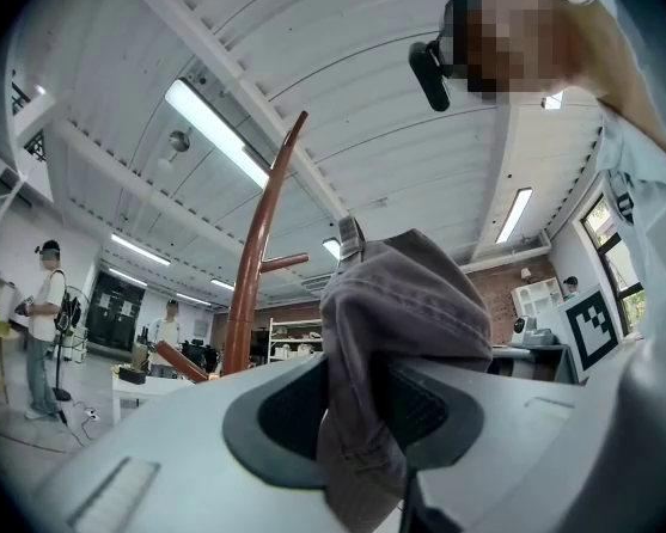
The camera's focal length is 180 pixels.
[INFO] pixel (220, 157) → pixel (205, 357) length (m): 5.79
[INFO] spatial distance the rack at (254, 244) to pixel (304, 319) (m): 4.82
